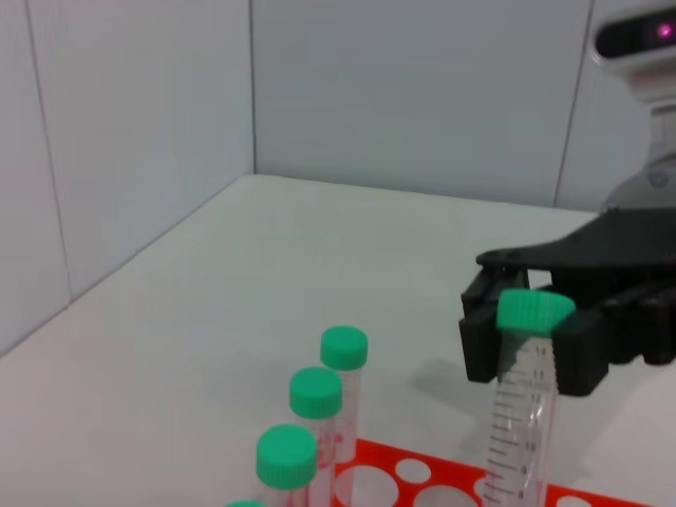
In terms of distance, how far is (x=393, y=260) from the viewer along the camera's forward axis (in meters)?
0.614

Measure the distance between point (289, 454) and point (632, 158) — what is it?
0.644 m

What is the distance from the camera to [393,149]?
2.555ft

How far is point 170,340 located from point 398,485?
0.238 meters

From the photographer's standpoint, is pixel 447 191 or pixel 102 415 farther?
pixel 447 191

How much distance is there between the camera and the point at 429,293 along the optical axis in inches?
22.01

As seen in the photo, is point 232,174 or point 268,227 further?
point 232,174

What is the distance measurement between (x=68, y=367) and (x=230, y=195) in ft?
1.124

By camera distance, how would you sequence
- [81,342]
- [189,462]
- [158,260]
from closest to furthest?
[189,462] → [81,342] → [158,260]

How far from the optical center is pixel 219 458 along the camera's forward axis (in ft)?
1.212

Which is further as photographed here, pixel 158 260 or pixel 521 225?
pixel 521 225

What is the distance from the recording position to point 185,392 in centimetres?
42.1

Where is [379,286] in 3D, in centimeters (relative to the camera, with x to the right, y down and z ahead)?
(4.3, 2.7, 56.4)

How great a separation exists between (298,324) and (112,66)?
252 millimetres

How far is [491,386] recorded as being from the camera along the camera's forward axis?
1.459ft

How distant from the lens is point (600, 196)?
75.1 cm

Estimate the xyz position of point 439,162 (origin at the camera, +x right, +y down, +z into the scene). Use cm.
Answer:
(13.1, -11.3, 77.3)

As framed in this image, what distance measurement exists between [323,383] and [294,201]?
0.507 metres

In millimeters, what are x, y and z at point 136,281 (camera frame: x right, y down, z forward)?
(-165, 21, 551)

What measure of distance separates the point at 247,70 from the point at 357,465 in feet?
1.876

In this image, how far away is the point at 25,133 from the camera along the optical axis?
17.08 inches

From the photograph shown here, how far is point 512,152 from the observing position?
2.465ft

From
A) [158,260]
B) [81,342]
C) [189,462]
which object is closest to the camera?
[189,462]
